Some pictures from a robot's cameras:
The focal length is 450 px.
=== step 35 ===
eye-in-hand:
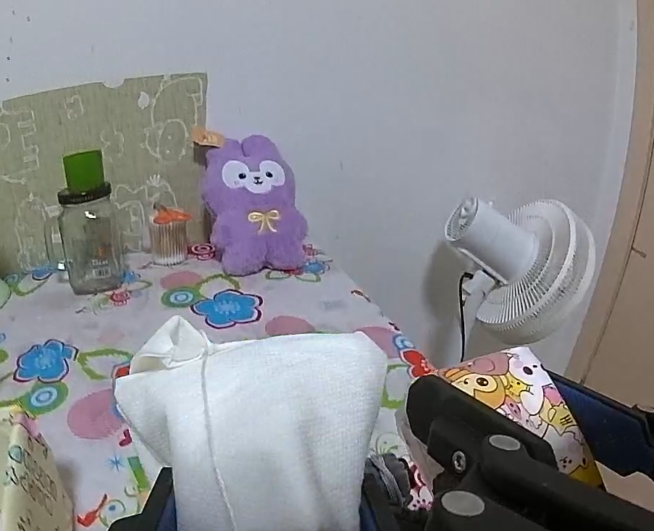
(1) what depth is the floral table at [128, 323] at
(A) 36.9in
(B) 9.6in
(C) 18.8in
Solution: C
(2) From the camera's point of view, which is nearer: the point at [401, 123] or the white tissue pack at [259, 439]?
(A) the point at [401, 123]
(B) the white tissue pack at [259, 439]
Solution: B
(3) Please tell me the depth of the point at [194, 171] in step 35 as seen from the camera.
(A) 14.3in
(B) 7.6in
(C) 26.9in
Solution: C
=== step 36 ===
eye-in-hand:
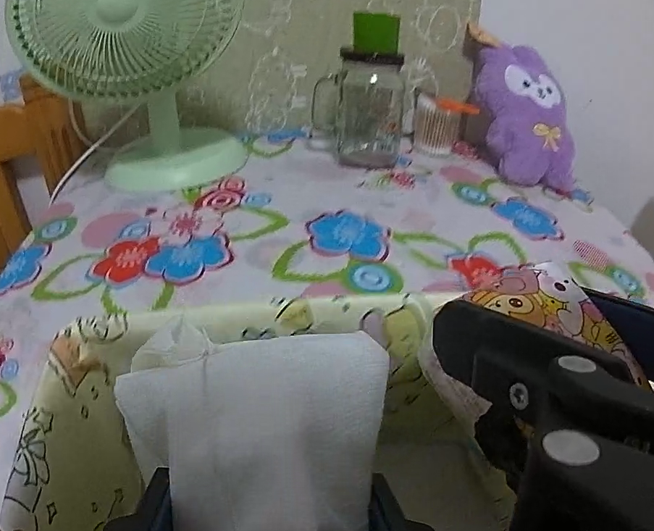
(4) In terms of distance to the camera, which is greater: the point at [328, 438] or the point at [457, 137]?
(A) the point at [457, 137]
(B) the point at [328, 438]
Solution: A
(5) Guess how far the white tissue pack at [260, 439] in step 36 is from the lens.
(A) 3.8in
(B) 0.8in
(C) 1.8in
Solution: A
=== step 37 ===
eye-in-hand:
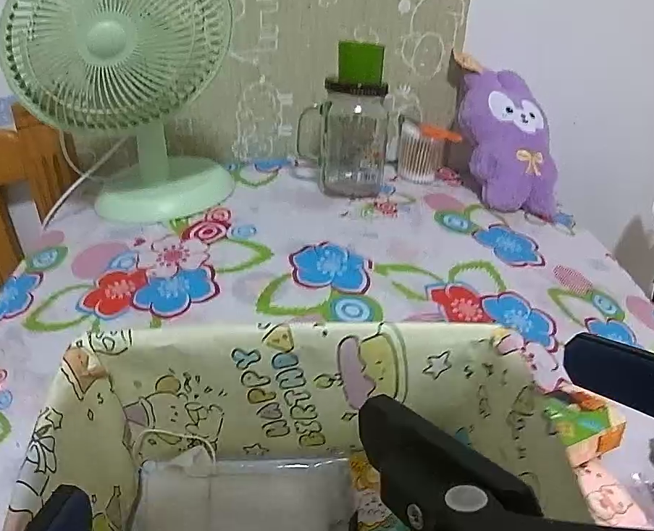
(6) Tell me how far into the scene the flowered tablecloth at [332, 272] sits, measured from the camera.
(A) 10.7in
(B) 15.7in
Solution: B
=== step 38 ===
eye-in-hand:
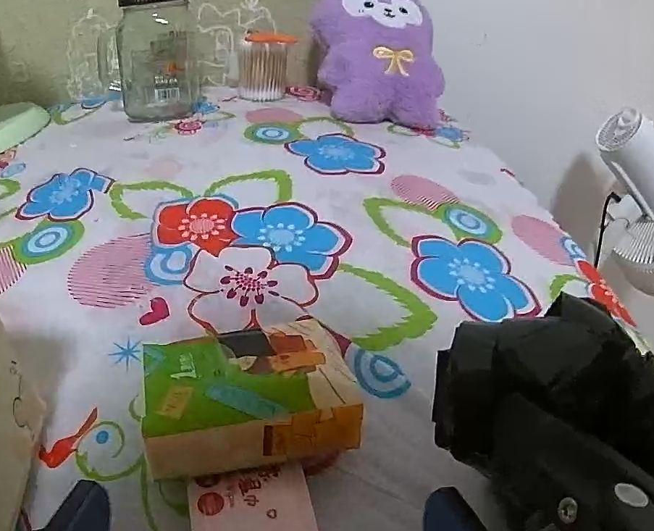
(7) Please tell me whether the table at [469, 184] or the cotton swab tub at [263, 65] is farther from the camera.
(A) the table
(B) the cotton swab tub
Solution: B
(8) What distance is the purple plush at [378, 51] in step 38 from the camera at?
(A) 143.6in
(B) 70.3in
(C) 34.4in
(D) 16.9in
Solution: D
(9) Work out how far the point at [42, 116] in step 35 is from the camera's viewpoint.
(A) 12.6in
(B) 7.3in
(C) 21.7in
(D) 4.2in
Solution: C
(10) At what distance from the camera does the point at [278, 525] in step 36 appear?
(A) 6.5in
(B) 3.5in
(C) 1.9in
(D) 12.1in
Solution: B
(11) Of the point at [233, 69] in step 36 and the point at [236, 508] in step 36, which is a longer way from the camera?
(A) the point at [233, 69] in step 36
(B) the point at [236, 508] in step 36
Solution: A
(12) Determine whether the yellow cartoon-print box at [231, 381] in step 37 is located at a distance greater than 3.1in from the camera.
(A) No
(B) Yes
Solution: B
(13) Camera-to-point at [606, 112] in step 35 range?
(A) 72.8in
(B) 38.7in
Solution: B
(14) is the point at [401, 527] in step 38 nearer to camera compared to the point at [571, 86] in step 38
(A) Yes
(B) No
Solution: A
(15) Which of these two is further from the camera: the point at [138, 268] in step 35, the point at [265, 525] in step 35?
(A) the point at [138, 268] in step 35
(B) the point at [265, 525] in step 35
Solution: A
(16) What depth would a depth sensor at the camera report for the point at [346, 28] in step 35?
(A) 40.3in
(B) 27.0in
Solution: B
